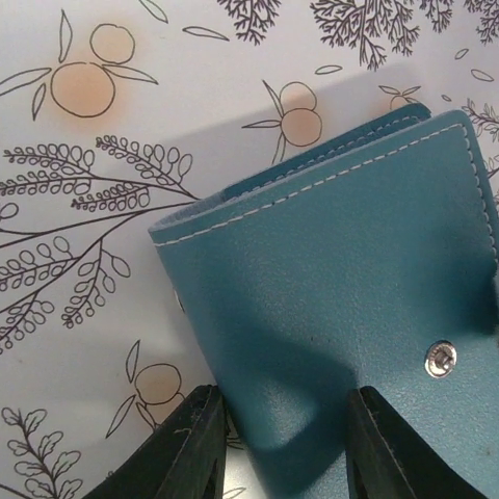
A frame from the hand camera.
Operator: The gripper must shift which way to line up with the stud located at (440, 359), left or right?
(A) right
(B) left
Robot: A
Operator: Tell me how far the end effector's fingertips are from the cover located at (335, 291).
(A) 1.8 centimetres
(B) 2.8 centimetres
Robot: B
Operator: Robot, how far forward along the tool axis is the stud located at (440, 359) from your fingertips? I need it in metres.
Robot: 0.011 metres
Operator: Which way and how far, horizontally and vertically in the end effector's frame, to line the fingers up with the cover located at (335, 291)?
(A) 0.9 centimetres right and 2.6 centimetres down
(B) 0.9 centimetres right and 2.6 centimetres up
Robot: B
